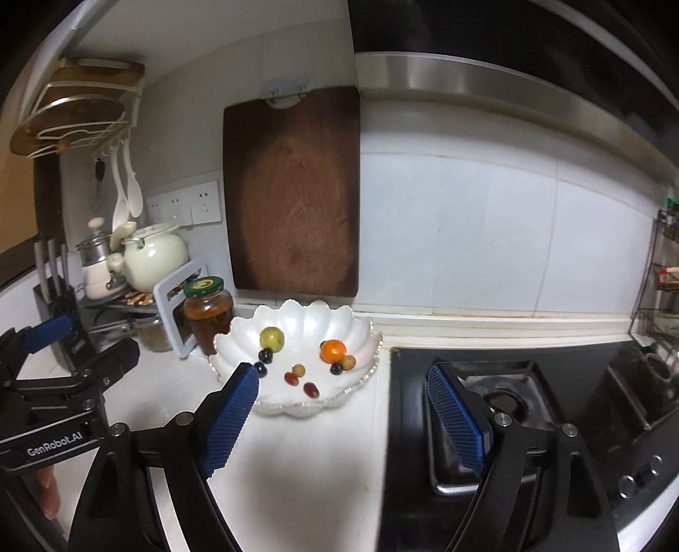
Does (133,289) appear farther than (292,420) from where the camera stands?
Yes

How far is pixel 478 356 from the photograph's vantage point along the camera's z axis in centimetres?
44.4

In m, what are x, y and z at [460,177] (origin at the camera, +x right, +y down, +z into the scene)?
(0.208, -0.202, 0.399)

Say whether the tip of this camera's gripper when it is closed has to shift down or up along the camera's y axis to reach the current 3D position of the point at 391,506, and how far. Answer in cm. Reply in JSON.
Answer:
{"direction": "down", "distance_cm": 20.0}

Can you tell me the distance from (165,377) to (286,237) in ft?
1.20

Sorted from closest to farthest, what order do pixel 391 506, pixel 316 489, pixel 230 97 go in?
1. pixel 391 506
2. pixel 316 489
3. pixel 230 97

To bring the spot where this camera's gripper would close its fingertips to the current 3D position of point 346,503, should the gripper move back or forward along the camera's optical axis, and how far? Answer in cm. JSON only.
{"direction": "forward", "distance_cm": 9.5}

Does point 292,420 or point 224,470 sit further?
point 292,420

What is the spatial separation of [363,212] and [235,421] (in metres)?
0.42

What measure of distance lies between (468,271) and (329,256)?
0.27 metres

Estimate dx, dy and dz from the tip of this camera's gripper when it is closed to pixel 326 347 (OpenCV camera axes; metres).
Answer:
(-0.030, 0.060, 0.315)

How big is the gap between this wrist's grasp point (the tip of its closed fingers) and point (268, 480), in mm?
245

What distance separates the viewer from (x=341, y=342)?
0.45 m

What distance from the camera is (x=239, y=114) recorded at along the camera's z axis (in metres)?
0.38

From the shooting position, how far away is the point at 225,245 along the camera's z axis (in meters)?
0.53

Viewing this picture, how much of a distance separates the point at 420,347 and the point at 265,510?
0.40 m

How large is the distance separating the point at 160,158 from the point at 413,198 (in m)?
0.59

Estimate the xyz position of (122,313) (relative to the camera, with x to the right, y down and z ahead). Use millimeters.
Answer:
(-582, 55, 507)

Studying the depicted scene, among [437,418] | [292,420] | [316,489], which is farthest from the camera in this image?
[292,420]

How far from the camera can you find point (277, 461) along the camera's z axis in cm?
27.7

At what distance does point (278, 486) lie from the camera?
0.793 feet

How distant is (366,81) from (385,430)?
1.630 ft

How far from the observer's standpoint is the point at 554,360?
39.6 cm

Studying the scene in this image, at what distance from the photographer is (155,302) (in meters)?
0.42

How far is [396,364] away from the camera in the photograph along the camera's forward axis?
1.463ft

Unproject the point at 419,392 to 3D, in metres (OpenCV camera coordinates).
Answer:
(0.120, 0.159, 0.380)

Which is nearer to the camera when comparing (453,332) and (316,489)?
(316,489)
